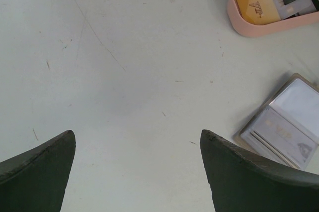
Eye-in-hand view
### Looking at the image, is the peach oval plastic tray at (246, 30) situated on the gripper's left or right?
right

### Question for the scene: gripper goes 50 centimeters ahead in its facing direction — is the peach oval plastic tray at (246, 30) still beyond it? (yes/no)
no

